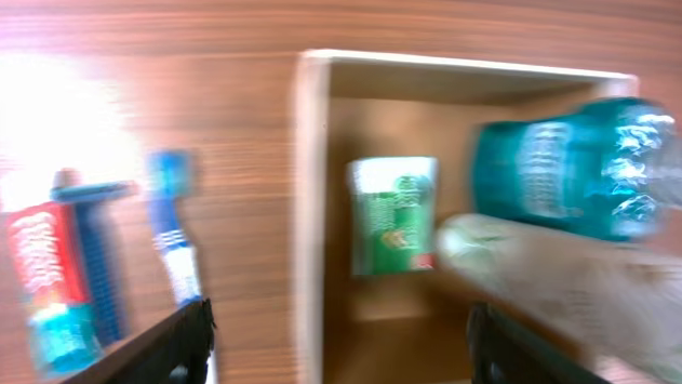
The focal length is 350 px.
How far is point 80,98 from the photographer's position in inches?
9.55

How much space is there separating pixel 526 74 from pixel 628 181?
0.076 meters

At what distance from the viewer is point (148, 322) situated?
0.851 feet

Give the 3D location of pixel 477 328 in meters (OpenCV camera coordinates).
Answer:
(0.035, 0.035, 0.090)

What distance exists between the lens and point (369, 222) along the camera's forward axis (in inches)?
10.45

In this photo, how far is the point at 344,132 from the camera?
0.900 feet

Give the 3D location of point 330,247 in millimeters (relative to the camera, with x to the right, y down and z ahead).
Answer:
(-9, 44, 279)

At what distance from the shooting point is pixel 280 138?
0.268m

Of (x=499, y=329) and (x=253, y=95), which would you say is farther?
(x=253, y=95)

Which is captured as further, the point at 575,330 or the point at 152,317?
the point at 152,317

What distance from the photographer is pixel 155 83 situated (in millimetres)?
250

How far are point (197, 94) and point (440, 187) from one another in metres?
0.203

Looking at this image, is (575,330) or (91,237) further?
(91,237)

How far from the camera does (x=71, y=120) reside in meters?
0.242

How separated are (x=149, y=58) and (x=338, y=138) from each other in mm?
147

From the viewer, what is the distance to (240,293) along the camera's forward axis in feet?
0.887

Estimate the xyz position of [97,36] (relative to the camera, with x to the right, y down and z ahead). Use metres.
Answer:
(-0.169, -0.108, 0.242)

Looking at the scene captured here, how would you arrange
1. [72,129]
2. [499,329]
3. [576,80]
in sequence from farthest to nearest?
1. [72,129]
2. [576,80]
3. [499,329]

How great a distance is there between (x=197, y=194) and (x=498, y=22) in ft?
0.926

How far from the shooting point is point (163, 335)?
0.072 metres

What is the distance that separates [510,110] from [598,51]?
109 millimetres

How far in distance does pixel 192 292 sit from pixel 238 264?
0.039 m

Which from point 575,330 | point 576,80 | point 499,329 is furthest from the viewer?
point 576,80
